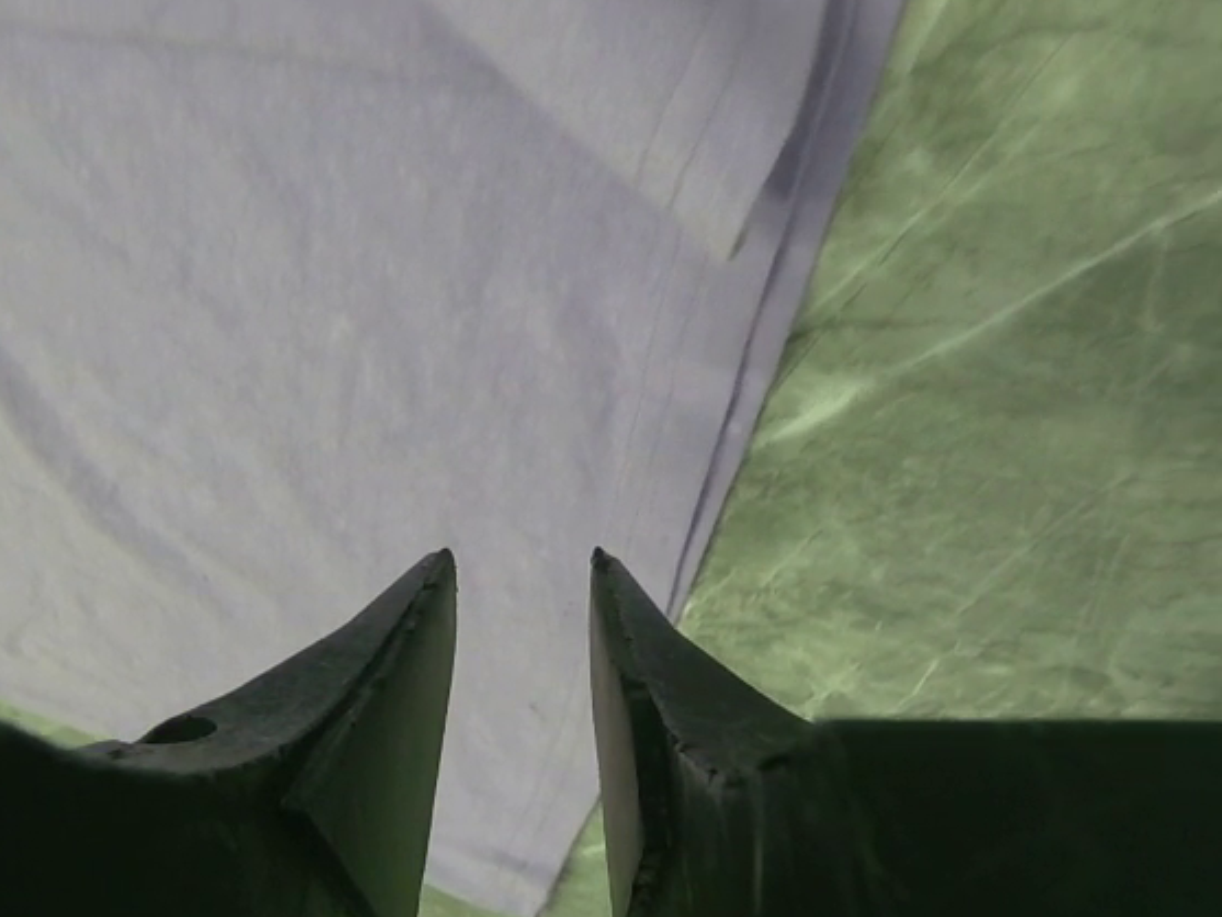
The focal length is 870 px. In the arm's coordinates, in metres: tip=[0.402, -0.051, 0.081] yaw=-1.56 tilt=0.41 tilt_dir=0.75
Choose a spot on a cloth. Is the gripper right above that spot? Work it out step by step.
Cloth: at (242, 297)
Where the gripper would land: (610, 396)
Gap right in the image ≈ -0.096 m
Gap up in the image ≈ 0.014 m
Image right, in the arm's axes = (cos(yaw), sin(yaw)) = (cos(-1.56), sin(-1.56)) = (0.011, -1.000)
Image up, in the arm's axes = (-sin(yaw), cos(yaw)) = (1.000, 0.011)
Move = gap right × image right + gap up × image up = -0.096 × (0.011, -1.000) + 0.014 × (1.000, 0.011) = (0.013, 0.096) m
Target = tip + move = (0.402, -0.051) + (0.013, 0.096) = (0.415, 0.045) m
Distance to move = √(0.013² + 0.096²) = 0.097 m
Lined up (within 0.02 m)? 0.097 ≥ 0.02, so no
